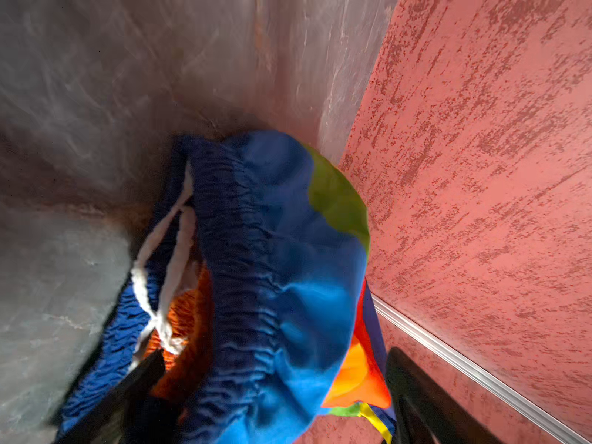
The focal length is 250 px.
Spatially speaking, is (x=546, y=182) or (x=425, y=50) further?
(x=546, y=182)

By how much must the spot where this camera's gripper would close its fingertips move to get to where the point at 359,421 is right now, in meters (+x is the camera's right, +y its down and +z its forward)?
(0.189, 0.488, 0.648)

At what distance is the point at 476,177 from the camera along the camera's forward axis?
1.349 ft

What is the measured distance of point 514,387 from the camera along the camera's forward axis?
2.550ft

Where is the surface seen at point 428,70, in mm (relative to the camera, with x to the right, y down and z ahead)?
(176, -190, 349)

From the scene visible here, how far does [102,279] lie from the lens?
0.351 ft

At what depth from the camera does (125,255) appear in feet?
0.366

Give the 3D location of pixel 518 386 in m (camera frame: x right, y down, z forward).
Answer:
(0.625, 0.434, 0.763)

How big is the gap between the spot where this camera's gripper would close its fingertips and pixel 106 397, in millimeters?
53

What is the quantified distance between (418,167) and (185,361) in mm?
469

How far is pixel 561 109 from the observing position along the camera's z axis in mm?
307

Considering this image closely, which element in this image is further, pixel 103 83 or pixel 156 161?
pixel 156 161

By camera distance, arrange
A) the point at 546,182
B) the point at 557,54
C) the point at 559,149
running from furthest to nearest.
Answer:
the point at 546,182 → the point at 559,149 → the point at 557,54

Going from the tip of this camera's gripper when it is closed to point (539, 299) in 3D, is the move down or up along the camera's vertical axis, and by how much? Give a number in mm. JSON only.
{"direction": "down", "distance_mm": 84}

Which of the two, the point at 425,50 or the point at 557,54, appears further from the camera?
the point at 425,50

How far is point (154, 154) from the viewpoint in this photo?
98 millimetres

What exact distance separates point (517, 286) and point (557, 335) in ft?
0.455

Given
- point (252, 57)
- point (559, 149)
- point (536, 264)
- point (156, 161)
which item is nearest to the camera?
point (156, 161)

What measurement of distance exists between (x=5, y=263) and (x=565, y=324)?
2.455 ft

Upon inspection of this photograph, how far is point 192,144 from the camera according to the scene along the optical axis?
0.100 metres

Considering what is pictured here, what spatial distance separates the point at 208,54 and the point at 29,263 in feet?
0.311

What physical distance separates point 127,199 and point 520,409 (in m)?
1.136

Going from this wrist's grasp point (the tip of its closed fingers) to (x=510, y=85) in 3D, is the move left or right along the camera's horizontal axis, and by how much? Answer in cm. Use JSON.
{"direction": "right", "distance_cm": 26.1}

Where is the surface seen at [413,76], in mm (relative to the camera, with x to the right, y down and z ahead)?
(162, -191, 363)

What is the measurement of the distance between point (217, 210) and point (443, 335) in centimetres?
93.0

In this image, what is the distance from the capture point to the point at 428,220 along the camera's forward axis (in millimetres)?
522

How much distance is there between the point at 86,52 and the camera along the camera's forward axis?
0.202ft
